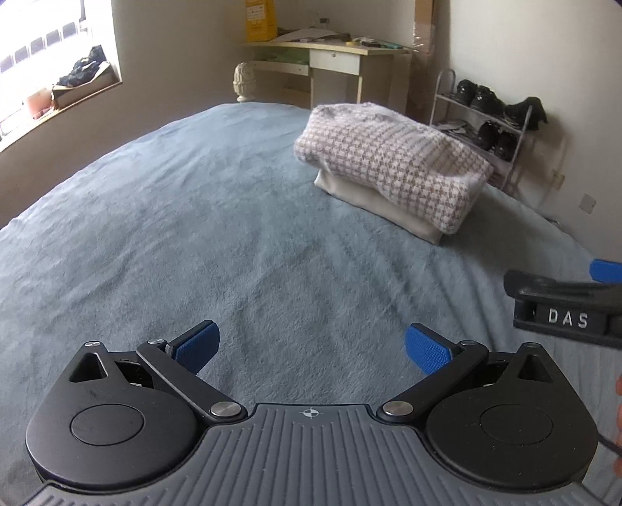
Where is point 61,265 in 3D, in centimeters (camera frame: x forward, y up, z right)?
(38.0, -2.2, -45.1)

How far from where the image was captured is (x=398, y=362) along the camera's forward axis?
0.293 m

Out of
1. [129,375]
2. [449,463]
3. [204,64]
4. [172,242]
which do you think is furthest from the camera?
[204,64]

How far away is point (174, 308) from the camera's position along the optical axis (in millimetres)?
336

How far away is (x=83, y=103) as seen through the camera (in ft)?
3.046

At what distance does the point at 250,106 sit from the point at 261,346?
2.663ft

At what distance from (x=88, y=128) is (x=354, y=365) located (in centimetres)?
153.4

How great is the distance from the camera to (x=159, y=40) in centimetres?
101.9

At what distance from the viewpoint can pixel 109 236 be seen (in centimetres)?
42.7

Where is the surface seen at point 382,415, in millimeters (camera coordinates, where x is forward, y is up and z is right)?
(63, -41, 18)

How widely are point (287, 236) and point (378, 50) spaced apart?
1072 mm

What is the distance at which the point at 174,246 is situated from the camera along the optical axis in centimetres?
41.1

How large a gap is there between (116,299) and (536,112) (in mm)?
1448

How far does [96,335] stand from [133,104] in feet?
4.428

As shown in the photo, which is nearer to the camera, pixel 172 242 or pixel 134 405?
pixel 134 405

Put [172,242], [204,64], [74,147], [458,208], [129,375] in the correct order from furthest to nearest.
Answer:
[204,64]
[74,147]
[172,242]
[458,208]
[129,375]

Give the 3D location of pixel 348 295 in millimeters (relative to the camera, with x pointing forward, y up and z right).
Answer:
(357, -52, 47)

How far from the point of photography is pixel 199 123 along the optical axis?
75.0cm

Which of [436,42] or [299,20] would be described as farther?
[299,20]

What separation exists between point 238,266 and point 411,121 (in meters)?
0.402

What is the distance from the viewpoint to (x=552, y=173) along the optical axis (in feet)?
3.304

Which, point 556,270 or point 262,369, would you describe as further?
point 556,270

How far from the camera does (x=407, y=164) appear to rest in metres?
0.372
